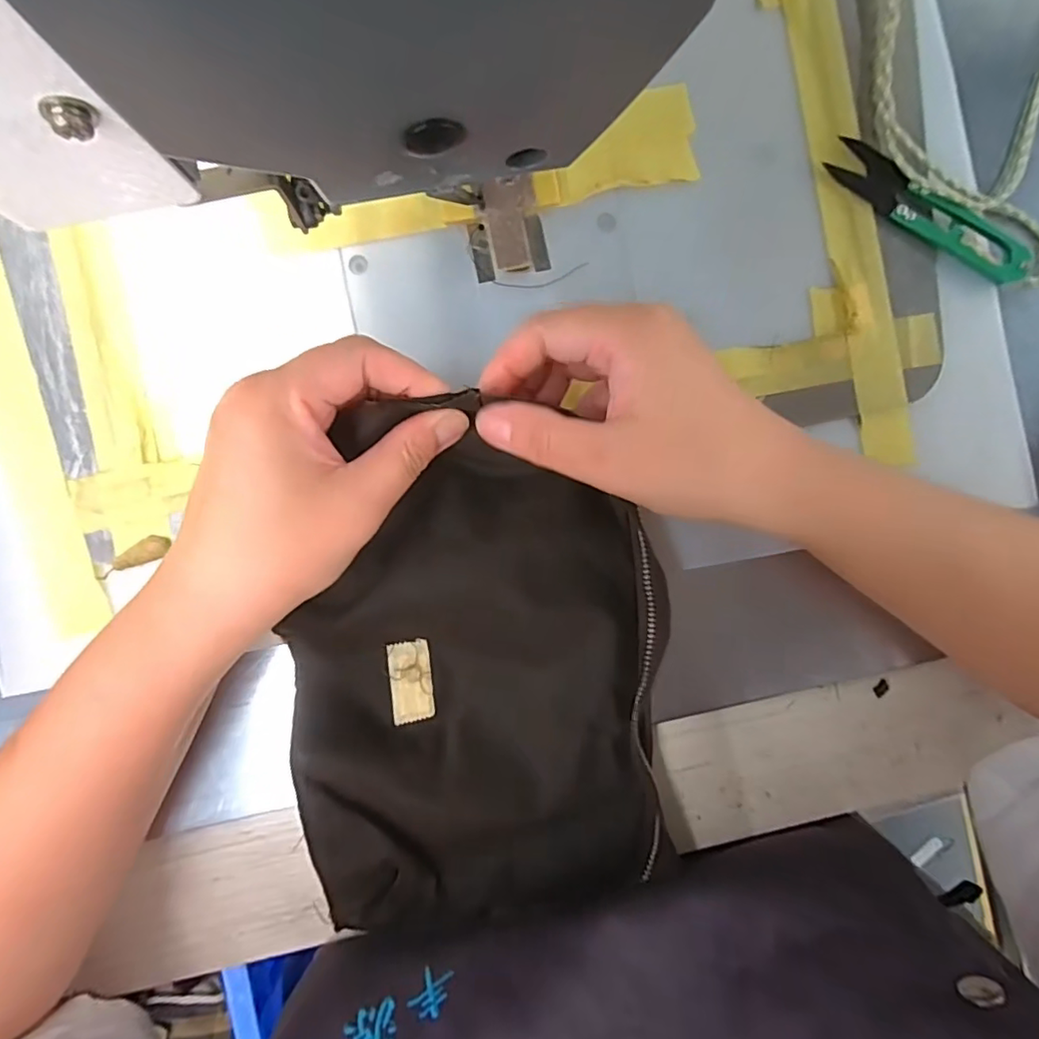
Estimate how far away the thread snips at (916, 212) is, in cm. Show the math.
Edge pixels: (826, 162), (1018, 282)
Physical span ≈ 10.7 cm
Apparent span = sqrt((1018 - 826)^2 + (282 - 162)^2) = 226 px
Focal length ≈ 570 px
Depth = focal length * physical span / apparent span = 570 * 10.7 / 226 = 27.0 cm
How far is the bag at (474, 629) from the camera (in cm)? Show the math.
Edge pixels: (467, 389), (467, 925)
Physical span ≈ 22.6 cm
Apparent span = 925 - 389 = 536 px
Depth = focal length * physical span / apparent span = 570 * 22.6 / 536 = 24.0 cm
